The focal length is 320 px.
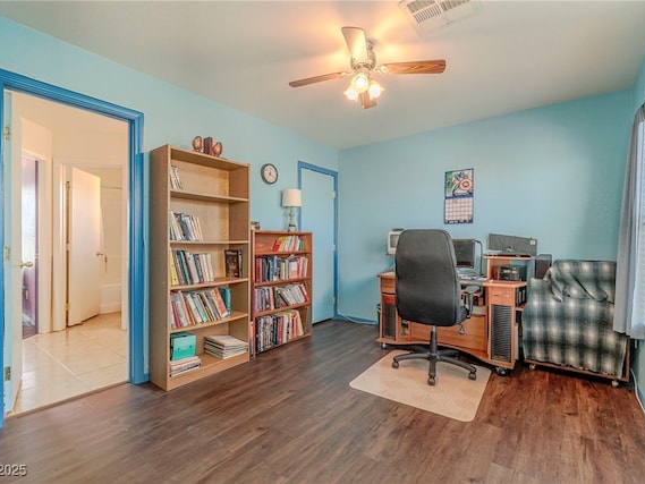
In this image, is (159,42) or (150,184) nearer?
(159,42)

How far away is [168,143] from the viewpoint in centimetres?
264

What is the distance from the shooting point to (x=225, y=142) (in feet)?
10.1

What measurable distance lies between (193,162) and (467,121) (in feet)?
9.43

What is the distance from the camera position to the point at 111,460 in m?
1.58

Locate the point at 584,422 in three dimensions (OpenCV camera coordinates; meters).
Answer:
(1.58, 1.08, 1.88)

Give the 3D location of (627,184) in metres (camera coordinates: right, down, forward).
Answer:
(2.17, -0.41, 2.22)

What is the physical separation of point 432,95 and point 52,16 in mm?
2726

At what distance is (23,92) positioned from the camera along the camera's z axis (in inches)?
78.2

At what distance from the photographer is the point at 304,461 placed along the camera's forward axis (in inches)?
61.9

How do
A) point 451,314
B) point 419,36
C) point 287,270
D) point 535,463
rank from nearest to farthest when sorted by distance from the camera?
point 535,463, point 419,36, point 451,314, point 287,270

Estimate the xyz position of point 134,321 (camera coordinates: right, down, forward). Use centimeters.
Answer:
(-144, 61, 243)

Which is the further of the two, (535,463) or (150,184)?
(150,184)

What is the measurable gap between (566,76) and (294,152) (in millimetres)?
2679

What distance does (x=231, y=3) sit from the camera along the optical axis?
175cm

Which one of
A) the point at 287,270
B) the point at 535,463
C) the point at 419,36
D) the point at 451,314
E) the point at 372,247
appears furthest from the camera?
the point at 372,247

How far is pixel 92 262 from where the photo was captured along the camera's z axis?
4.37m

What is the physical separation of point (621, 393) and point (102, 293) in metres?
5.99

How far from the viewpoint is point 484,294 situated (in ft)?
9.27

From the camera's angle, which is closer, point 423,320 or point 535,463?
point 535,463

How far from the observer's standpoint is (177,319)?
96.3 inches

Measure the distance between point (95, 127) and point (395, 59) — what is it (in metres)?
3.37

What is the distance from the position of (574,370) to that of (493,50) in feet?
8.20
